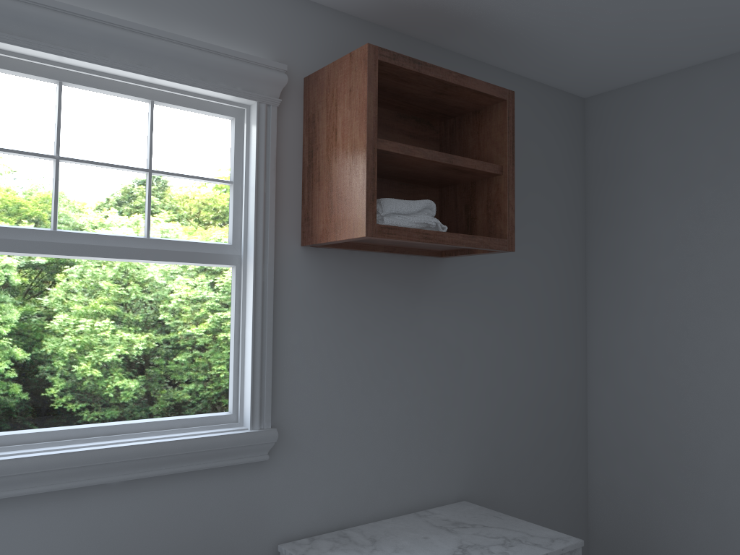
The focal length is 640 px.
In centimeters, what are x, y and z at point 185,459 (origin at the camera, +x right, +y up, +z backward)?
(-52, -51, -181)

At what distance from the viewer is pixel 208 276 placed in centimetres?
1411

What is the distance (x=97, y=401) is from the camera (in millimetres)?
12758

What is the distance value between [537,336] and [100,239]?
185cm

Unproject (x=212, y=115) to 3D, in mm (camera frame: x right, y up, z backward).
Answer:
(-497, 513, -2026)

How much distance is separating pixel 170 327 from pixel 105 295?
4.78ft

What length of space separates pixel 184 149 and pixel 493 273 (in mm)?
13219

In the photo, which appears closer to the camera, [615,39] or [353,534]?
[353,534]

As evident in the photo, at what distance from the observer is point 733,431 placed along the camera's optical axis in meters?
2.51

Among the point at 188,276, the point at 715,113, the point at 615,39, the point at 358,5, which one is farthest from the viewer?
the point at 188,276

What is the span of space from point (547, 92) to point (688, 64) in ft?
1.91

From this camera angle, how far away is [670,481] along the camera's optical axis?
106 inches

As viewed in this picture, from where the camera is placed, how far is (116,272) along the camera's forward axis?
13456 mm

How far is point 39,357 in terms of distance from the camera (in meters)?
12.5

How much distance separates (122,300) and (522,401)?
12.1m

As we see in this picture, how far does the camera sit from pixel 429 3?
7.17 feet

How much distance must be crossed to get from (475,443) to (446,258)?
75 cm

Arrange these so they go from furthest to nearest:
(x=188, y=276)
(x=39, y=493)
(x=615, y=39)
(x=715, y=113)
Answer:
(x=188, y=276)
(x=715, y=113)
(x=615, y=39)
(x=39, y=493)

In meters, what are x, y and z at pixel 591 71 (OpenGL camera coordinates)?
(0.96, 0.89, -2.77)

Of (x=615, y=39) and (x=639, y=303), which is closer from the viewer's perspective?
(x=615, y=39)

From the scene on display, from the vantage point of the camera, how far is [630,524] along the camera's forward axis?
284 cm

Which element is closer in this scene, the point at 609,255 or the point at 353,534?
the point at 353,534

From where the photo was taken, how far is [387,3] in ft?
7.19
